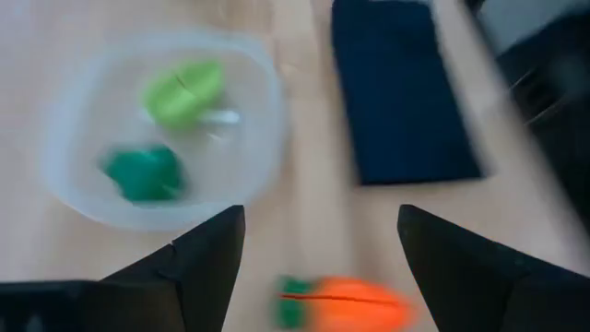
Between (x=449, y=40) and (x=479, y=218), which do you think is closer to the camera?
(x=479, y=218)

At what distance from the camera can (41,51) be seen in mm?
312

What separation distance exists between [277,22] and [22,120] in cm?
27.1

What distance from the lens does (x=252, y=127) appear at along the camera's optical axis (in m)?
0.28

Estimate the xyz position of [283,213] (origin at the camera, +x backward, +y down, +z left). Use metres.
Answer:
(-0.243, 0.036, 0.011)

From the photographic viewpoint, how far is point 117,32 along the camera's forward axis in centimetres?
32.8

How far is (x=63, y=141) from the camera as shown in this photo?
26.6 centimetres

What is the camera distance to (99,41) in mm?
320

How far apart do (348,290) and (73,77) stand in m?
0.33

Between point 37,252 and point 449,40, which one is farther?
point 449,40

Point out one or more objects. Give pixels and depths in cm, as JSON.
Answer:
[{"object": "carrot", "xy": [346, 302], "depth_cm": 18.5}]

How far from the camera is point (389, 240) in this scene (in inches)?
9.35

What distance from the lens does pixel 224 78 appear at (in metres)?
0.29

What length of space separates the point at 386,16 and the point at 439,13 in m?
0.08

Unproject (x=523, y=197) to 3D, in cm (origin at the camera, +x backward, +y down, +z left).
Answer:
(-25.6, 2.5, -19.6)

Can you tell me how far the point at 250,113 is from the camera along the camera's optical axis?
0.931 ft

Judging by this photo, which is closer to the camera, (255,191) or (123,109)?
(255,191)

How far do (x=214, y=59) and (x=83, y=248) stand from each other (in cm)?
18.7
